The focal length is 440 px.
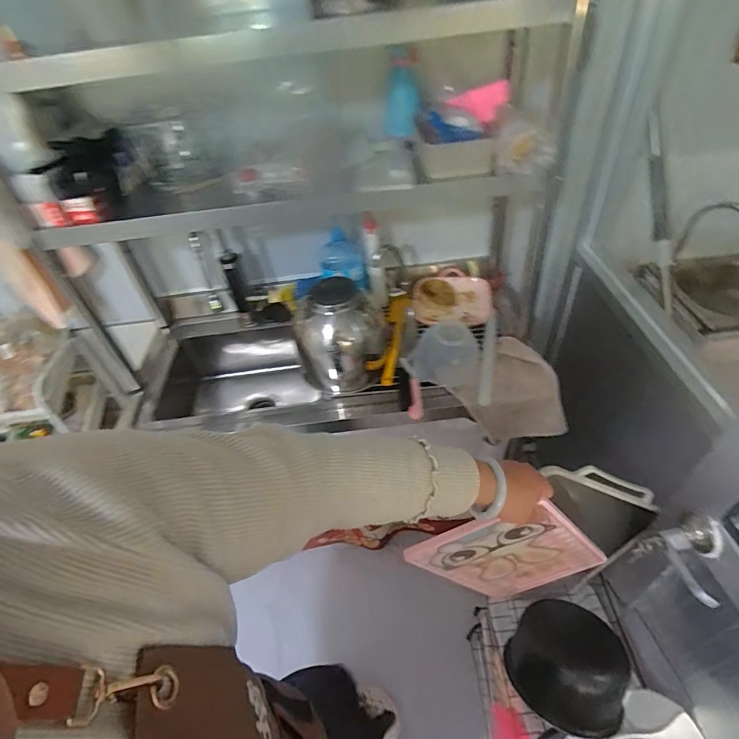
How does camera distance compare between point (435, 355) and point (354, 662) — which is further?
point (354, 662)

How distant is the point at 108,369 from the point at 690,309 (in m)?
1.611

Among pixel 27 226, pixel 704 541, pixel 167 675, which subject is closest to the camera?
pixel 167 675

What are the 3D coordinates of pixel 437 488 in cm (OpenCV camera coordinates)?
(7.3, 12.8, 46.9)

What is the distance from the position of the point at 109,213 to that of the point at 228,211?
0.216m

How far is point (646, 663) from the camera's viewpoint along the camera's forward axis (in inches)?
30.09

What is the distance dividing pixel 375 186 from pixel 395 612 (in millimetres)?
1207

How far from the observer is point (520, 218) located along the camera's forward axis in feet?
3.501

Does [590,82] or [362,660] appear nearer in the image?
[590,82]

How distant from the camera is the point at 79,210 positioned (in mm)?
780

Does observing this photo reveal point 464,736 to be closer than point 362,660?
Yes

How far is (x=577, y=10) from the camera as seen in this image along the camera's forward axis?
24.07 inches

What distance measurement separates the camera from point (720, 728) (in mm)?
676

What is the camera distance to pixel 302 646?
127.7 centimetres

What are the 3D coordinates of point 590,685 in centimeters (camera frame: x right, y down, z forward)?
(35.4, 50.5, 69.6)

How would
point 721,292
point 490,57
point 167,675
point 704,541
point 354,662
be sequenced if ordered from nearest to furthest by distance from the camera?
1. point 167,675
2. point 704,541
3. point 490,57
4. point 721,292
5. point 354,662

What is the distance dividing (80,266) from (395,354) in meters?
0.793

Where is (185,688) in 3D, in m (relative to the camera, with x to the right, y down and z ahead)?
(-0.113, 0.196, 0.268)

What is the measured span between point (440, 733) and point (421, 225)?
4.180ft

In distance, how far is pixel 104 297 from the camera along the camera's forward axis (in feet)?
4.017

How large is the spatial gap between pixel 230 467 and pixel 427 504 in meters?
0.229

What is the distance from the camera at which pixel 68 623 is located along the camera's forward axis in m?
0.224

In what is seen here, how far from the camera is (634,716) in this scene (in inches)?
28.25
